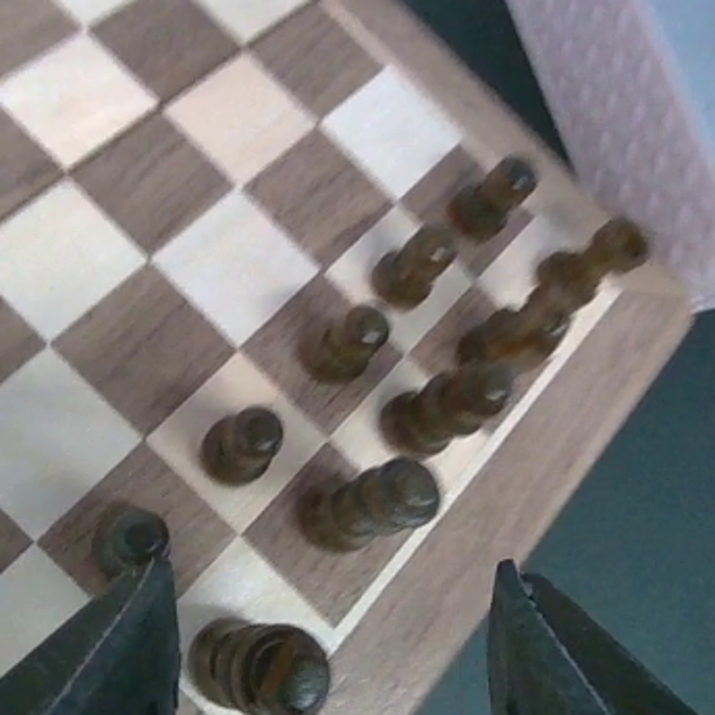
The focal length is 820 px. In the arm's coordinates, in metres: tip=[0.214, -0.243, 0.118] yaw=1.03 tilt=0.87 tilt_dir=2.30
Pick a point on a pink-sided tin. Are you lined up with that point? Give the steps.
Pink-sided tin: pixel (599, 59)
Spot straight below the gripper: (240, 626)
Error right in the image: about 0.111 m
Error up in the image: about 0.171 m
Image right, in the arm's axes = (cos(yaw), sin(yaw)) = (cos(1.03), sin(1.03)) = (0.515, 0.857)
Image up, in the arm's axes = (-sin(yaw), cos(yaw)) = (-0.857, 0.515)
Move = error right * image right + error up * image up = 0.111 * (0.515, 0.857) + 0.171 * (-0.857, 0.515) = (-0.089, 0.183) m
Goal = tip + move = (0.214, -0.243) + (-0.089, 0.183) = (0.125, -0.060) m
Length of the move = sqrt((-0.089)^2 + 0.183^2) = 0.203 m
Lined up (within 0.02 m)? 0.203 >= 0.02, so no
